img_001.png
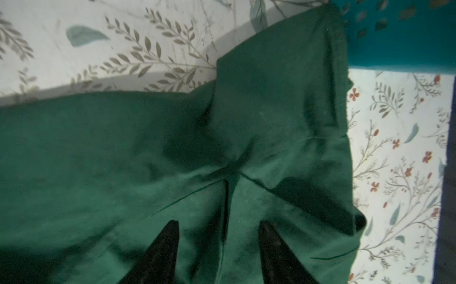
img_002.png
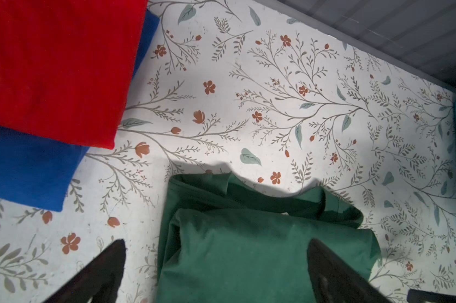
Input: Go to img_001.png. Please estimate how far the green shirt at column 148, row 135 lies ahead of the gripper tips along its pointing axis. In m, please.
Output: Approx. 0.040 meters
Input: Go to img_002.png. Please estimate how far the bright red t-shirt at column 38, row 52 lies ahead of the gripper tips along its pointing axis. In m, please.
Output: Approx. 0.079 meters
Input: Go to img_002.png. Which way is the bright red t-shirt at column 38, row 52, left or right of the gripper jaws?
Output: Left
